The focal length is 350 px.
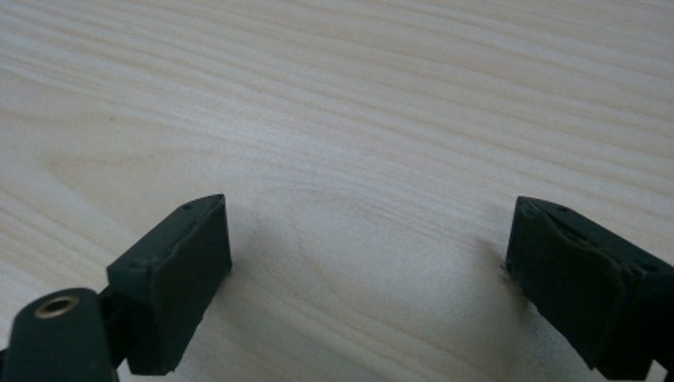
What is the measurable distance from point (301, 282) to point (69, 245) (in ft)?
0.238

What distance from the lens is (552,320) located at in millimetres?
73

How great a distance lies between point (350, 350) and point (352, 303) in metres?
0.012

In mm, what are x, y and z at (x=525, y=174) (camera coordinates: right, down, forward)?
(64, -6, 117)

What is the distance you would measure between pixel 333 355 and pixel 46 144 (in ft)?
0.406

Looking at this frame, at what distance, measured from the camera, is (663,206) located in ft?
0.365

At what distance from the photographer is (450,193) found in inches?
4.47

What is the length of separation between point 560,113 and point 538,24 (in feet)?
0.172

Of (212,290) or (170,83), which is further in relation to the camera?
(170,83)

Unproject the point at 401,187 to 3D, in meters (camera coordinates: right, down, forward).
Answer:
(0.021, -0.001, 0.115)

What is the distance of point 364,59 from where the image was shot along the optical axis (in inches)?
5.65

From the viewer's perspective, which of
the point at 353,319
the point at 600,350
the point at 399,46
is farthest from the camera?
the point at 399,46

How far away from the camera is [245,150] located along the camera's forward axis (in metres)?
0.122

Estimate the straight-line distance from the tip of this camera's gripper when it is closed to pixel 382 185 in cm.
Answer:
1.1

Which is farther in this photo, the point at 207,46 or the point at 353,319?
the point at 207,46

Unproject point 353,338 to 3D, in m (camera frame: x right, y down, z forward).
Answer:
(0.005, 0.040, 0.093)

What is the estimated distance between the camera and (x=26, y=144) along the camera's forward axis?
12.3 cm

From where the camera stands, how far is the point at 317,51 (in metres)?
0.146

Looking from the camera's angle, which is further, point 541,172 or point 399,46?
point 399,46

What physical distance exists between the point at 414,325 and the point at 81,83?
0.153 metres

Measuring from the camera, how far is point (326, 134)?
12.5 cm

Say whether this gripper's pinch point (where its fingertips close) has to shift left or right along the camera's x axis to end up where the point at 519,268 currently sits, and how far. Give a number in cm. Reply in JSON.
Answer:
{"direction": "right", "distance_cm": 4.0}

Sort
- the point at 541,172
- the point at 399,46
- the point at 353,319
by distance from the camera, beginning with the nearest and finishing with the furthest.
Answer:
the point at 353,319, the point at 541,172, the point at 399,46

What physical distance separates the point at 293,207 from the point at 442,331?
0.186 feet

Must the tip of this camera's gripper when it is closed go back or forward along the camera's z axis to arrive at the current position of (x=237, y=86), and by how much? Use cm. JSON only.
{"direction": "forward", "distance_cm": 2.4}

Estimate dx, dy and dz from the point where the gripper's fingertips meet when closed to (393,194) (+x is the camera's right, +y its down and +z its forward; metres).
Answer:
(0.010, -0.005, 0.001)

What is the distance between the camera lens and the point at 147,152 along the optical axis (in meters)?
0.122
